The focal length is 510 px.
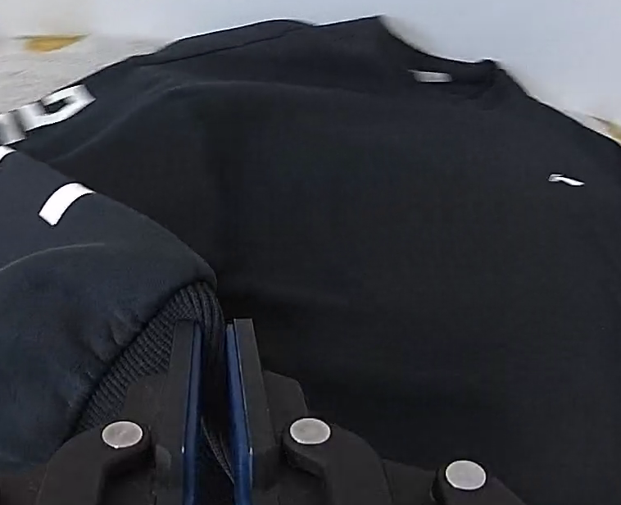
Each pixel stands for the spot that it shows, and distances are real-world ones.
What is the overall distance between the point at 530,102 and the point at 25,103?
1.684 feet

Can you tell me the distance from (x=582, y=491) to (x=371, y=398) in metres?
0.15

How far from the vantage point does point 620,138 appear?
23.82 inches

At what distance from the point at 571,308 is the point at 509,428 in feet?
0.39

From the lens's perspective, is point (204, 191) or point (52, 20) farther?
point (52, 20)

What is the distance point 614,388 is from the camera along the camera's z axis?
300 millimetres

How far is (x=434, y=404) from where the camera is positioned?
257 millimetres

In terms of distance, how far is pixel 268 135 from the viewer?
0.33 meters

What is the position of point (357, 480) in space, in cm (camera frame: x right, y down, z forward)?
(0.8, 3.5, 7.2)

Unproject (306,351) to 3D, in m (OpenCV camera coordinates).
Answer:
(-0.001, 0.050, 0.252)

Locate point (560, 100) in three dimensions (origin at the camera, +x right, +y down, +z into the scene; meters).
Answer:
(0.350, -0.192, 0.607)

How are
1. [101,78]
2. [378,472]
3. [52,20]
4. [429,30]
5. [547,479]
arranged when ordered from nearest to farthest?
[378,472]
[547,479]
[101,78]
[52,20]
[429,30]

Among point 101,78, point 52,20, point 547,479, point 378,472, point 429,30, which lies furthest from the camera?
point 429,30

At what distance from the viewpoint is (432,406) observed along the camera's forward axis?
10.08 inches

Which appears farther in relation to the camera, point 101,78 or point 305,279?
point 101,78

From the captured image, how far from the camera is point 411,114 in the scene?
0.42 m

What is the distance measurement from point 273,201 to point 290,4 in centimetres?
26.3

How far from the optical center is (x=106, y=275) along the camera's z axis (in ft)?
0.42

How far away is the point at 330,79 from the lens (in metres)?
0.43

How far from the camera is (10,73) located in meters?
0.34

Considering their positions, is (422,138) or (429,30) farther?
(429,30)

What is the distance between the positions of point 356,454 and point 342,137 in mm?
303

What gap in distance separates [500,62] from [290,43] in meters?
0.28
